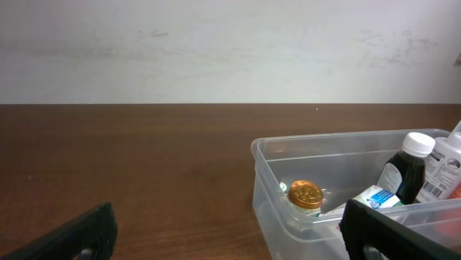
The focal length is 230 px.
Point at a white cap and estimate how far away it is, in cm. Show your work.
Location: (418, 145)
Endpoints: (414, 156), (422, 133)
Size in the image = sqrt((422 - 414)^2 + (156 - 133)^2) = 24 px
Actual size ≈ 3.3 cm
Depth = focal length * actual size / size in the image = 230 * 3.3 / 24 = 31.6 cm
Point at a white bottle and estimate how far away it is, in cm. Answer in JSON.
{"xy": [442, 181], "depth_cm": 31.7}
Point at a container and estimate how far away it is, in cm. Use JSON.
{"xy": [338, 159], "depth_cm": 34.3}
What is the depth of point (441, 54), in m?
0.686
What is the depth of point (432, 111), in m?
0.719
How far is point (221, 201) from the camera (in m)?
0.335
